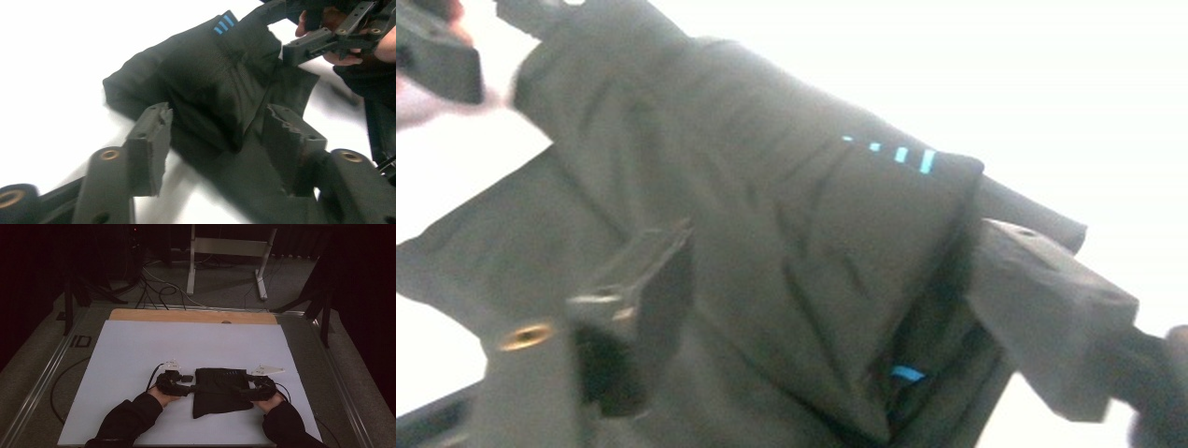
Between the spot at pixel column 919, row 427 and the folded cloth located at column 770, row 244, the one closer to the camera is the spot at pixel column 919, row 427.
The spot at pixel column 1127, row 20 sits 0.194 metres from the camera.
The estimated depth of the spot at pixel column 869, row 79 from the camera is 0.197 metres.
